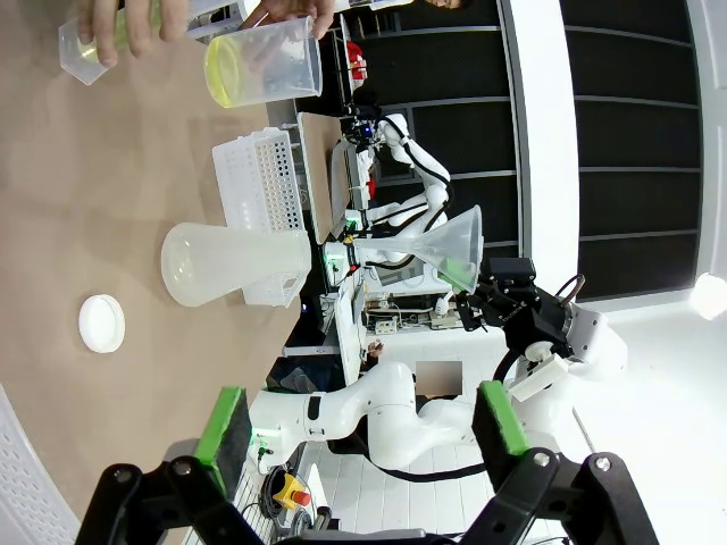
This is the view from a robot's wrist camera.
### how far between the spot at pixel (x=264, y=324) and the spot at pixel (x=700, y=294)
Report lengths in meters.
Approx. 3.34 m.

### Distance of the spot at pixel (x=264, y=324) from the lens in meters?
Approx. 0.75 m.

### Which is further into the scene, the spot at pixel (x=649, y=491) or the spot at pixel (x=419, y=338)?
The spot at pixel (x=419, y=338).

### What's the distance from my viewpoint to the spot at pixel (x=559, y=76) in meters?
Approx. 3.64 m.

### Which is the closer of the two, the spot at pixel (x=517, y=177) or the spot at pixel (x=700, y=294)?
The spot at pixel (x=700, y=294).

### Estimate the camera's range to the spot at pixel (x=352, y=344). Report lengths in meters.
Approx. 2.31 m.

